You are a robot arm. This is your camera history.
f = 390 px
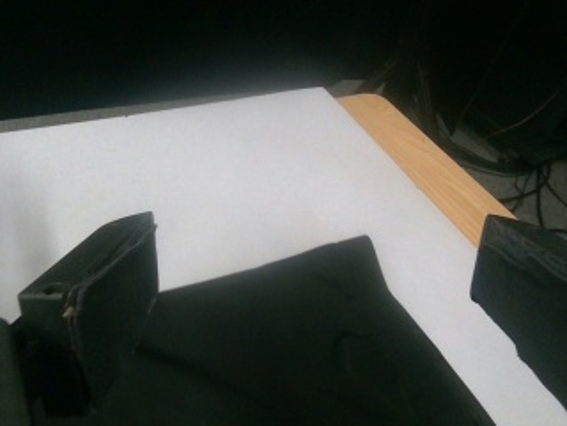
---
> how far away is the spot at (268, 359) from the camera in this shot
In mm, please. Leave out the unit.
251
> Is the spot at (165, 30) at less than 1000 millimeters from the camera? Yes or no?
Yes
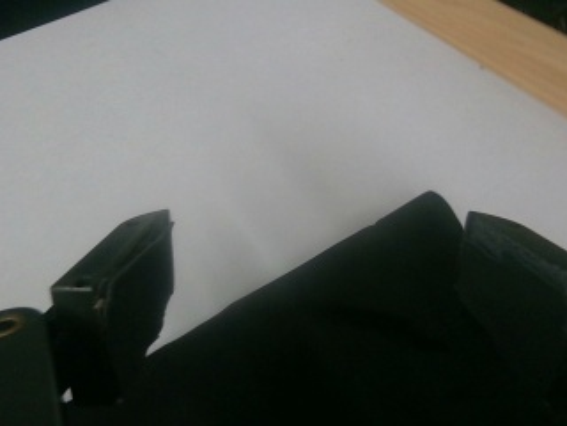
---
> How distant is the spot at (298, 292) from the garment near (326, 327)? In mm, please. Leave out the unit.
16
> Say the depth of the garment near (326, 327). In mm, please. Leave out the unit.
135
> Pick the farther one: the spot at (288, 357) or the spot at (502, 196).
spot at (502, 196)
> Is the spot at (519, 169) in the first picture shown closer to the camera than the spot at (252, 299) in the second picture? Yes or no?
No
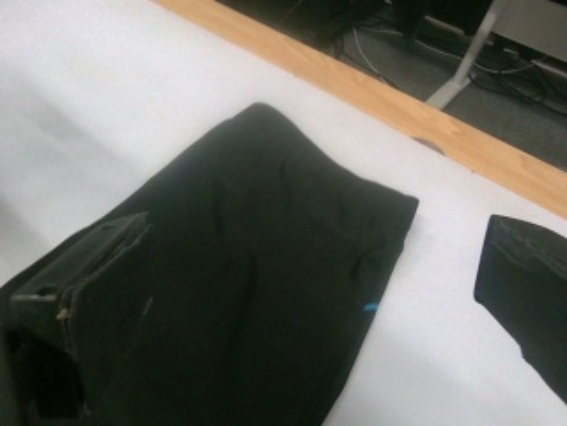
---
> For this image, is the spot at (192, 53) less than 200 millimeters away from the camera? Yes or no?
No
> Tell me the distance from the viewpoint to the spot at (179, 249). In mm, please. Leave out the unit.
254
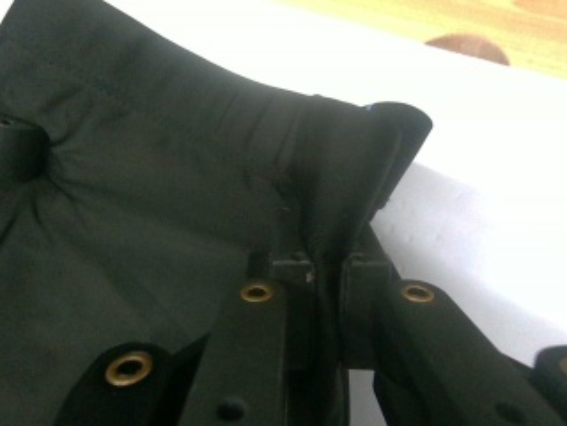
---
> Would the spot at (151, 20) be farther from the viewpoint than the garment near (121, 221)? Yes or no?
Yes
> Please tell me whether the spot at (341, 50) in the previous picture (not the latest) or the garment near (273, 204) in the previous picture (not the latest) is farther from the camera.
spot at (341, 50) in the previous picture (not the latest)
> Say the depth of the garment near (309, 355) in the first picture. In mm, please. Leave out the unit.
257
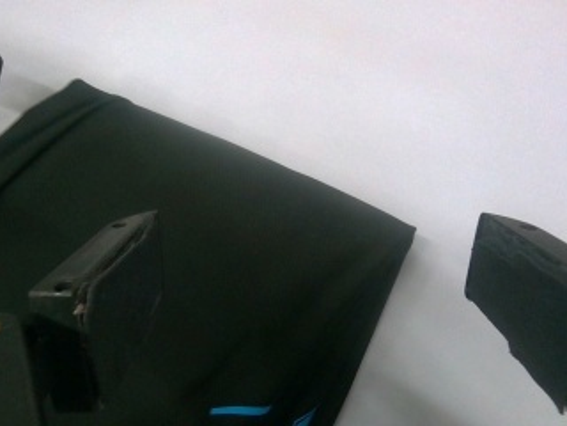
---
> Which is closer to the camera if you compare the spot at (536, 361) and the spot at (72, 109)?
spot at (536, 361)
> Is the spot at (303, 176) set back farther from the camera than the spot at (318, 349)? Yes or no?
Yes
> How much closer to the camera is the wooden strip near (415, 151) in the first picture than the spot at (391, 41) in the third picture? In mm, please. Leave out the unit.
1329
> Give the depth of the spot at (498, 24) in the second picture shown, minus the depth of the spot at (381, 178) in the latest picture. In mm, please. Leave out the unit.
85
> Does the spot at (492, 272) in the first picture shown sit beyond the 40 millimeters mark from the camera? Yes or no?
Yes
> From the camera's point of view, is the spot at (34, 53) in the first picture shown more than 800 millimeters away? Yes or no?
No
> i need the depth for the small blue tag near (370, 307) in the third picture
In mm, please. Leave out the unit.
243
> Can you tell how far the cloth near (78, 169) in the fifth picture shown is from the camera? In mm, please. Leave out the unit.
175
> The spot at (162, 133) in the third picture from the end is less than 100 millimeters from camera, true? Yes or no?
No
